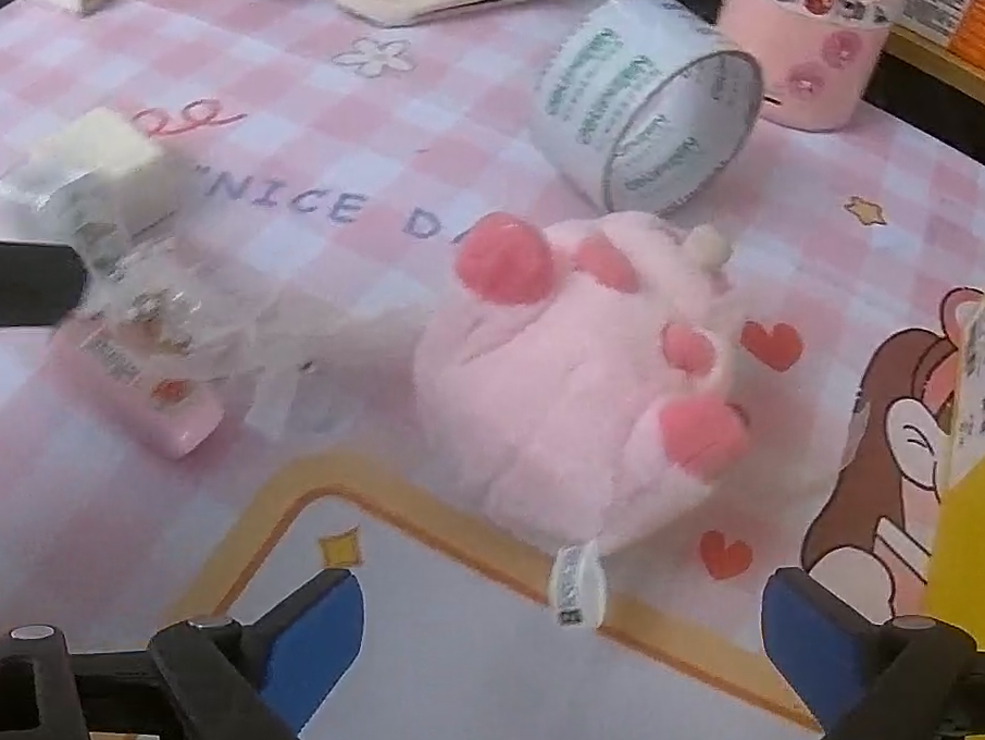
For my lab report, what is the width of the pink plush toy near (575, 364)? about 8 cm
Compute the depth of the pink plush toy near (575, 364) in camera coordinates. about 18 cm
